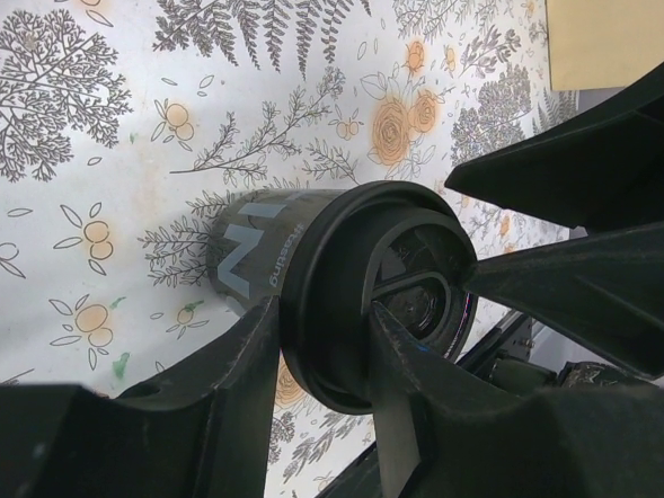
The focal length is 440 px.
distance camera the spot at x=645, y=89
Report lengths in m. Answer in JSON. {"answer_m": 0.18}
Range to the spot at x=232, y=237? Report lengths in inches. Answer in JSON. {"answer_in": 8}
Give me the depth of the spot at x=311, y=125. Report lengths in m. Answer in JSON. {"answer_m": 0.25}
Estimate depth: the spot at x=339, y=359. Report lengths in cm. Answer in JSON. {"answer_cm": 14}
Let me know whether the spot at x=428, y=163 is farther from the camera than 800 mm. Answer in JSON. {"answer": false}
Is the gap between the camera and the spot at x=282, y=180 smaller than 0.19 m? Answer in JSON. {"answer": false}
